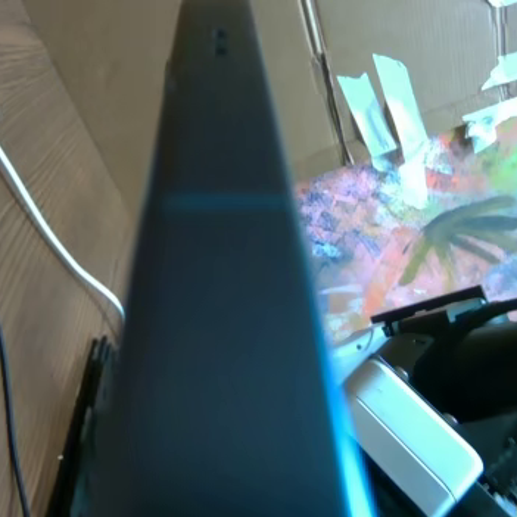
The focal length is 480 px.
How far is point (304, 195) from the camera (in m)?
0.991
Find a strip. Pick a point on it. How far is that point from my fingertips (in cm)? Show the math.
Where the fingertips would meet: at (211, 435), depth ≈ 9.5 cm
Strip: at (357, 87), depth ≈ 88.4 cm
Forward = object depth - fingertip depth = 88.4 - 9.5 = 78.9 cm
Right of the fingertips ≈ 26.2 cm
Down from the fingertips ≈ -36.4 cm
Total distance = √(forward² + right² + down²) = √(78.9² + 26.2² + (-36.4)²) = 90.8 cm
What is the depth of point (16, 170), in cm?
57.6
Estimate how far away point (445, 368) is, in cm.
22.4
